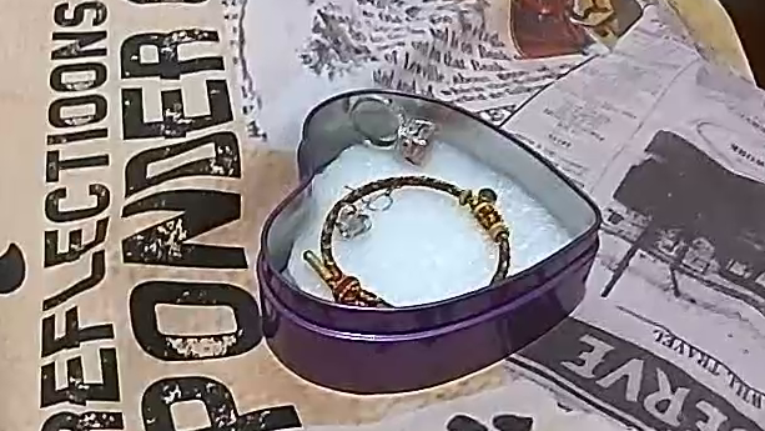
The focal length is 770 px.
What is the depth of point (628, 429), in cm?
21.1
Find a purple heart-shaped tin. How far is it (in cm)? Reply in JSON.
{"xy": [291, 317], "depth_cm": 20.3}
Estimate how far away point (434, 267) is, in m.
0.23
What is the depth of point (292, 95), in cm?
28.0
